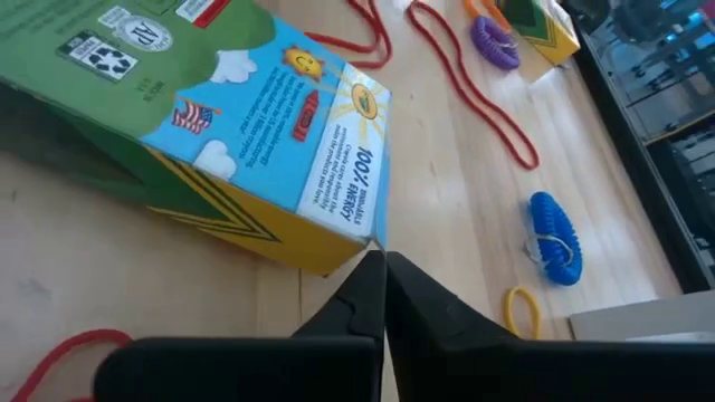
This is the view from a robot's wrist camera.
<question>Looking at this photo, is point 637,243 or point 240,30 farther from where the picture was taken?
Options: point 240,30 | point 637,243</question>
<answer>point 637,243</answer>
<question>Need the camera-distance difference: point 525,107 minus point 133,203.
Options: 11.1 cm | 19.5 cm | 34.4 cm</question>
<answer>19.5 cm</answer>
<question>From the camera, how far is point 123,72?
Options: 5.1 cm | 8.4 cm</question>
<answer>8.4 cm</answer>
